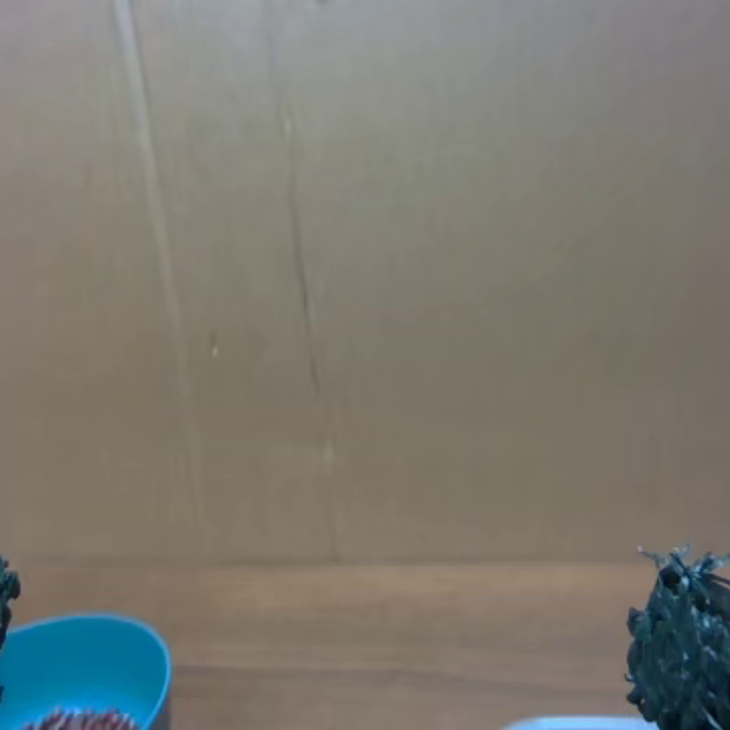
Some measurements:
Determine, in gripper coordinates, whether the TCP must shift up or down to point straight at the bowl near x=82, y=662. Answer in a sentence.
In the tool frame, pointing straight at the bowl near x=82, y=662 requires the gripper to move down.
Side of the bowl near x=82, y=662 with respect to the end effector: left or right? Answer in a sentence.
For alignment with the bowl near x=82, y=662, the direction of travel is left.
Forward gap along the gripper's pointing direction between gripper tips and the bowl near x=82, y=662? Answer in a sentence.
Moving straight along its axis, the tool tip reaches the level of the bowl near x=82, y=662 after 22.5 cm.
